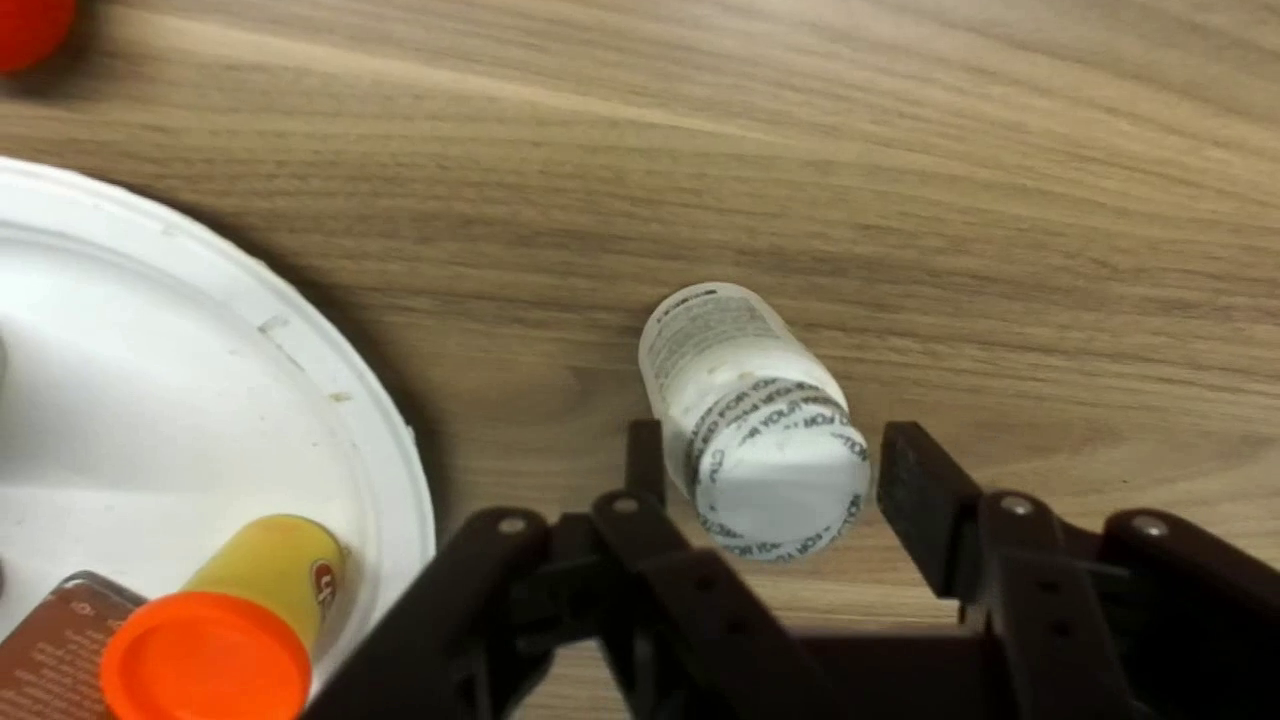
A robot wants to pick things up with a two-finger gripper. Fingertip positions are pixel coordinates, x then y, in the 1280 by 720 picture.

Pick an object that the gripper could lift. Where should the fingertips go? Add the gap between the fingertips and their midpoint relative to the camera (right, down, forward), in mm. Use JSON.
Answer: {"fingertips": [[647, 476], [866, 353]], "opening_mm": 63, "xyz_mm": [28, 13, 185]}

